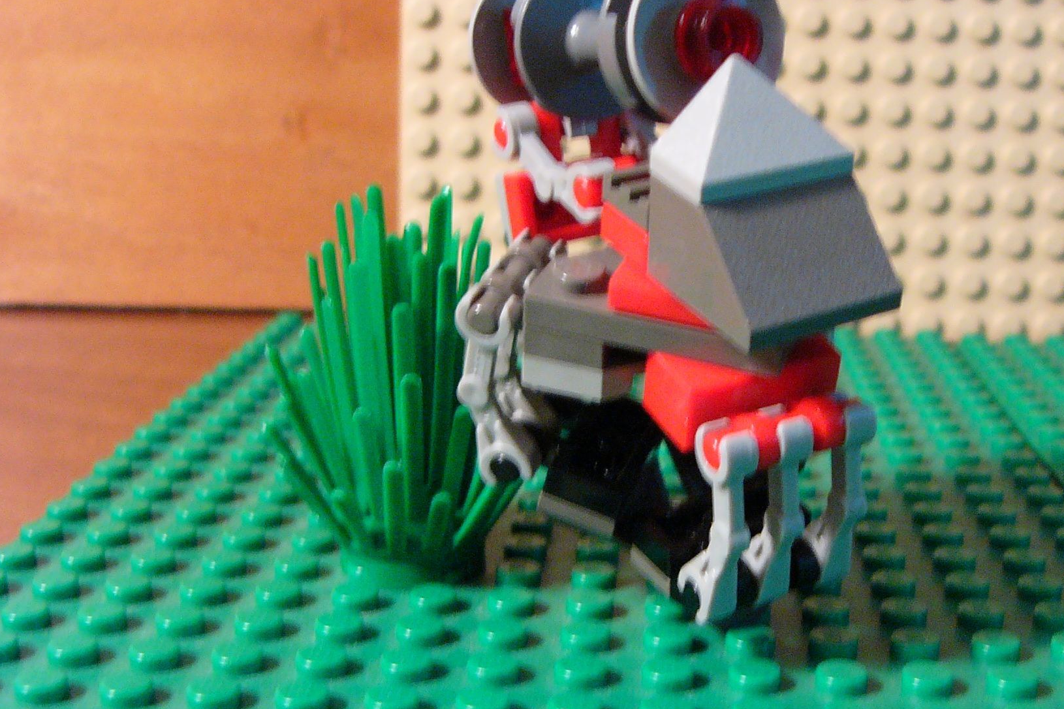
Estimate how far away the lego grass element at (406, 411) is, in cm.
16.5
